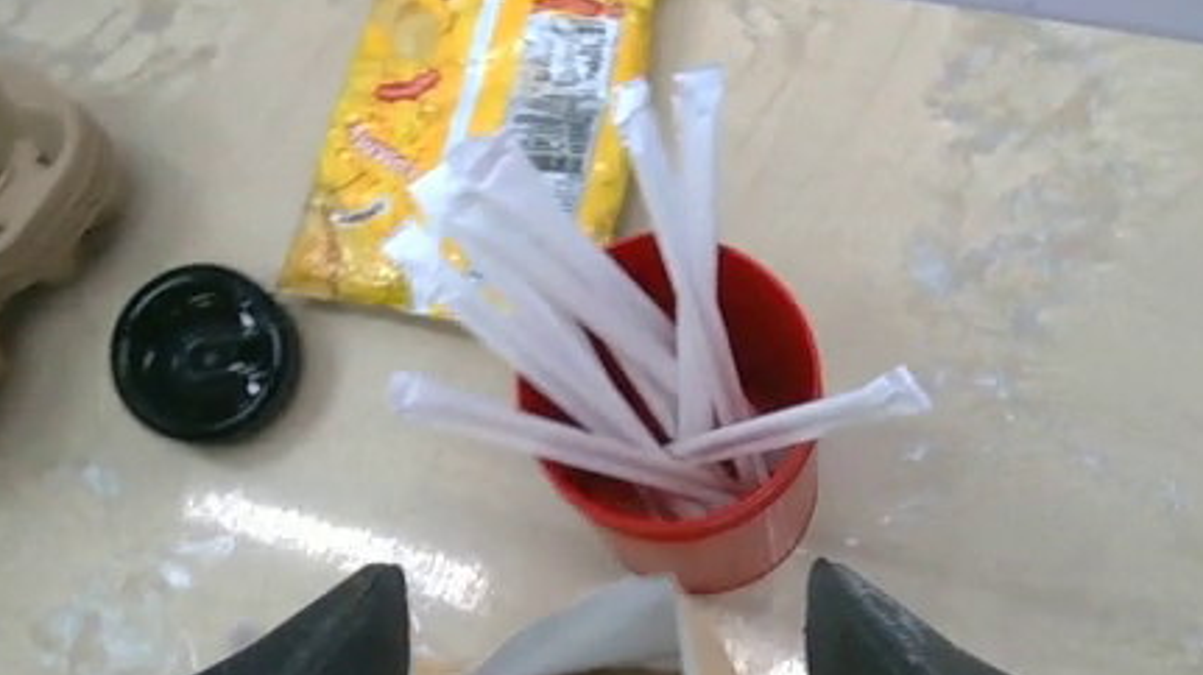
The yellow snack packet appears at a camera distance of 22.2 inches.
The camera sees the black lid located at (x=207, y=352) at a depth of 21.8 inches.
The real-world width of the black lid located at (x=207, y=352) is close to 3.7 inches.
